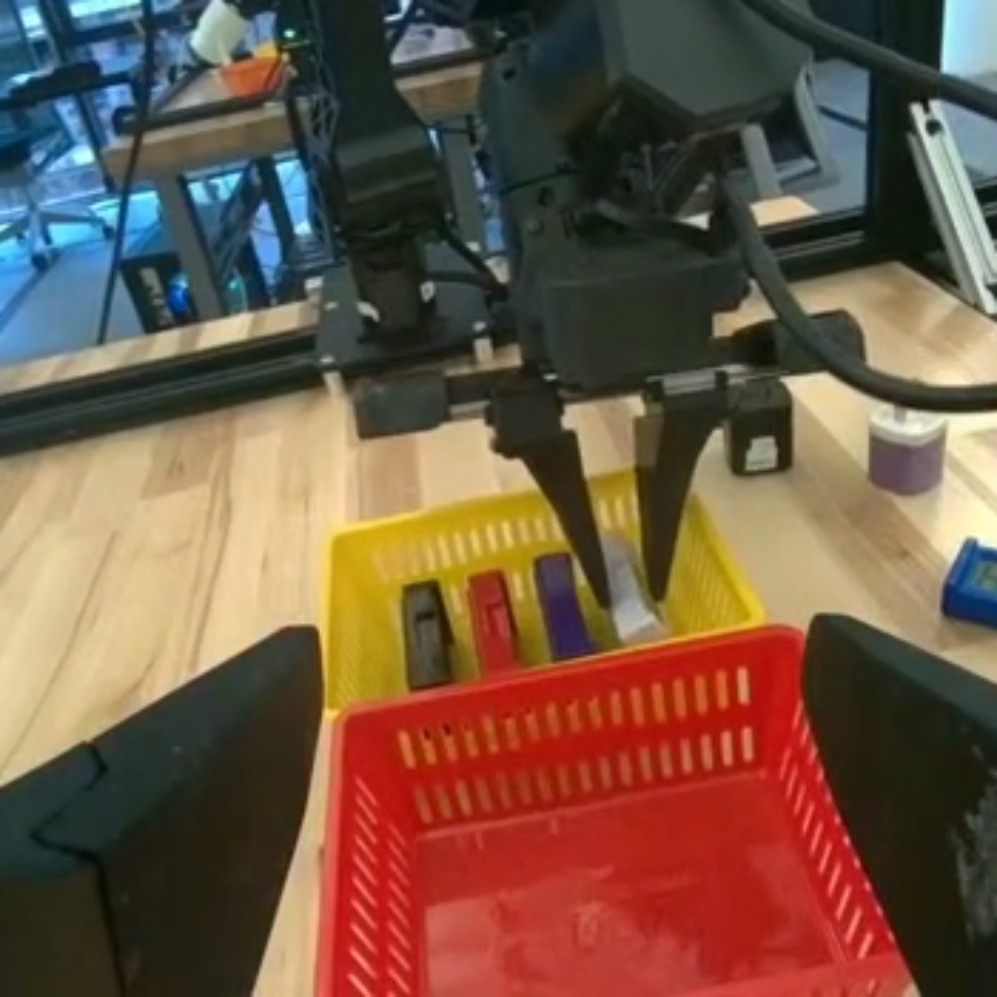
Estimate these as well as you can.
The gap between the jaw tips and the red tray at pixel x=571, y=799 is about 23 centimetres.
